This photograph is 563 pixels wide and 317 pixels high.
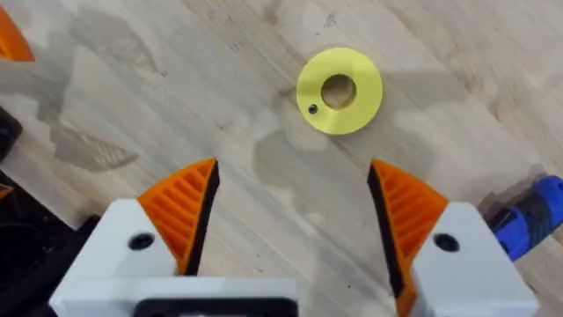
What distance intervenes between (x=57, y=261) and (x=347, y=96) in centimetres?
36.1

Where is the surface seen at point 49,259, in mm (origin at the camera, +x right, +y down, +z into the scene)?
(-255, 115, 348)

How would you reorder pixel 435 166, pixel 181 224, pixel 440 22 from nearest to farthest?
pixel 181 224
pixel 440 22
pixel 435 166

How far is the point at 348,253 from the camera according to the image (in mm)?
394

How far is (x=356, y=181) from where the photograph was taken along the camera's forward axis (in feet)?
1.224

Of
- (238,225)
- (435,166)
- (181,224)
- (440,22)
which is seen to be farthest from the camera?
(238,225)

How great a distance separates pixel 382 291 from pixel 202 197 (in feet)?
1.039

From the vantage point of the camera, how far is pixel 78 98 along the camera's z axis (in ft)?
1.242

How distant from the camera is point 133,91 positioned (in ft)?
1.217

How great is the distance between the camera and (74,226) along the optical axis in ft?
1.377

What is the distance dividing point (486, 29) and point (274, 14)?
0.216 meters

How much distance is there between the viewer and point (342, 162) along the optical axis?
36.9 cm

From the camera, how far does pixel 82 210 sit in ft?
1.356

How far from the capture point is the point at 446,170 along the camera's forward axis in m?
0.362

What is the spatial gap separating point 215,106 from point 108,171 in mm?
160

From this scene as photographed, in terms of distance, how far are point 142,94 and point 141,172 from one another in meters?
0.094

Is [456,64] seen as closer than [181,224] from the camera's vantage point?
No

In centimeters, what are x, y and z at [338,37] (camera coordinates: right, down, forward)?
(5.6, -12.2, 33.9)

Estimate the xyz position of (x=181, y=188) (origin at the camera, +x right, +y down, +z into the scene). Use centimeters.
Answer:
(-5.8, 2.0, 18.0)

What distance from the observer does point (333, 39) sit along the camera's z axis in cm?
34.0

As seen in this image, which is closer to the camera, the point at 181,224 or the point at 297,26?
the point at 181,224

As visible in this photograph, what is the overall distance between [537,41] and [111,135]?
47.7 centimetres

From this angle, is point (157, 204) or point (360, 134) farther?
point (360, 134)
